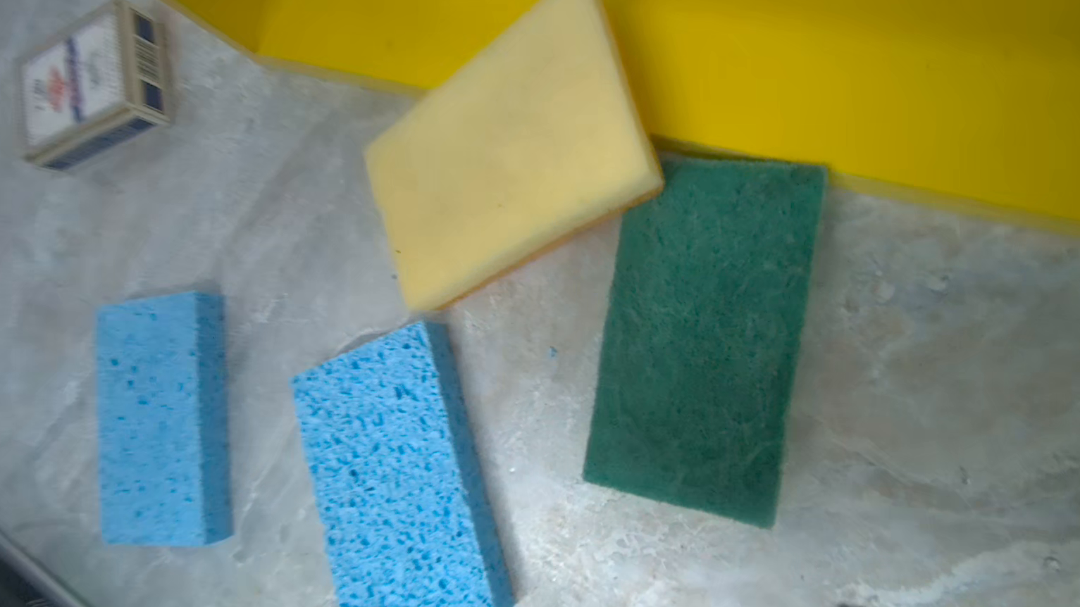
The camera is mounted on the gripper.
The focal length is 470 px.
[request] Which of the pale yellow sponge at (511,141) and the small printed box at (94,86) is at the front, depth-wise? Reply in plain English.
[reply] Looking at the pale yellow sponge at (511,141) and the small printed box at (94,86), what sits nearer the lens is the pale yellow sponge.
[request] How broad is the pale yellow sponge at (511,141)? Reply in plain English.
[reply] The pale yellow sponge at (511,141) is approximately 72 millimetres in width.
